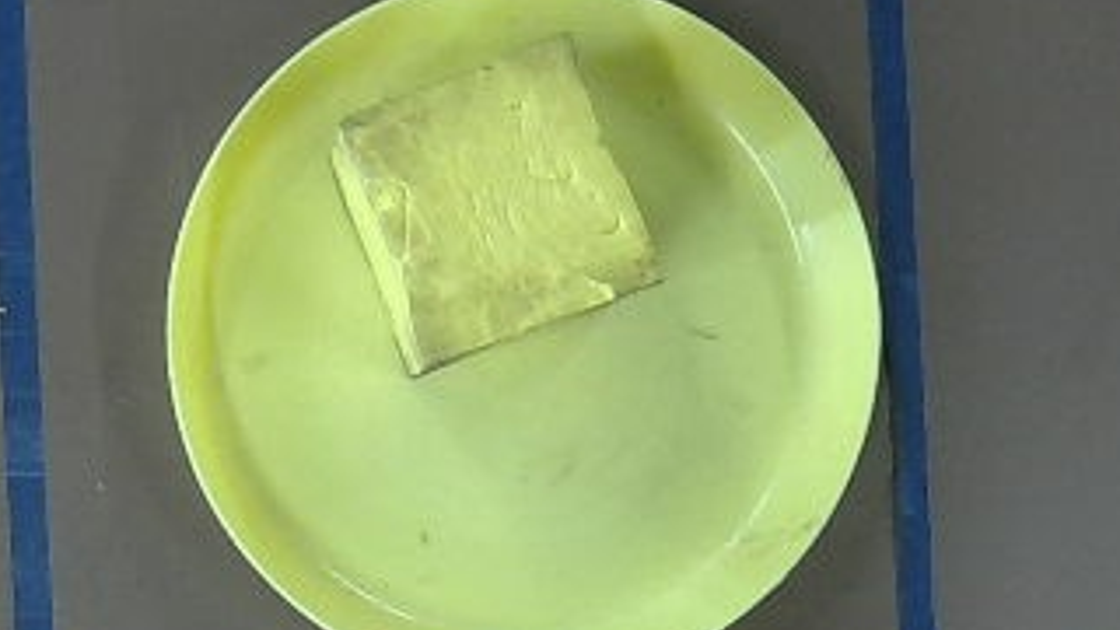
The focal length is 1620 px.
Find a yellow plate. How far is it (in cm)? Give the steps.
Pixel: (554, 509)
Edges: (169, 330), (876, 330)
Span in the image = 876 - 169 = 707 px
Actual span: about 18.3 cm
Depth = focal length * actual span / span in the image = 1620 * 18.3 / 707 = 41.9 cm
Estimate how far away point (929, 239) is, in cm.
43.7
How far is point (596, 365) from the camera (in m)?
0.43
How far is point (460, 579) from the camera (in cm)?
42.4
